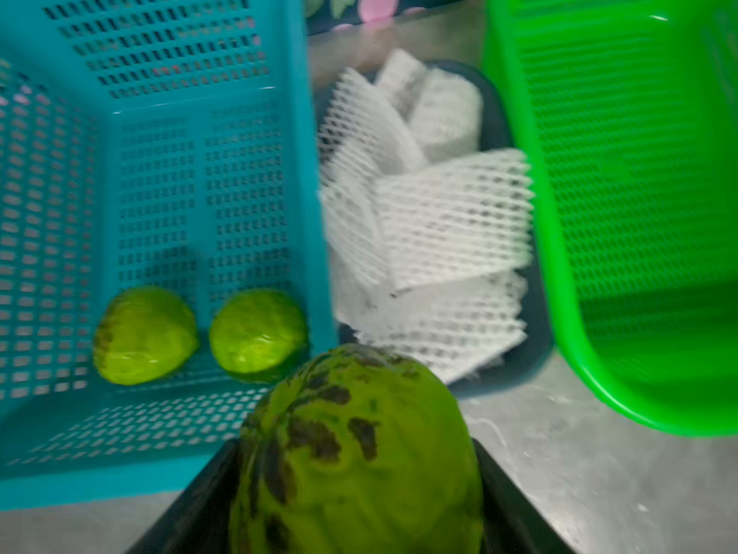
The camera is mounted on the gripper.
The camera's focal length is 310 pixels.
need distance the point at column 493, row 476 to the point at column 723, row 168
[a] 398 millimeters
[b] 203 millimeters
Answer: [a] 398 millimeters
need distance the point at column 402, row 271 to the point at column 638, row 320
[a] 473 millimeters
[b] 1019 millimeters
[c] 219 millimeters
Answer: [c] 219 millimeters
need distance the point at column 255, row 259 to the point at column 104, row 70
[a] 144 millimeters
[b] 343 millimeters
[c] 528 millimeters
[d] 223 millimeters
Answer: [d] 223 millimeters
What is the distance between the camera and the point at column 705, row 455?
[a] 173 millimeters
[b] 259 millimeters
Answer: [b] 259 millimeters
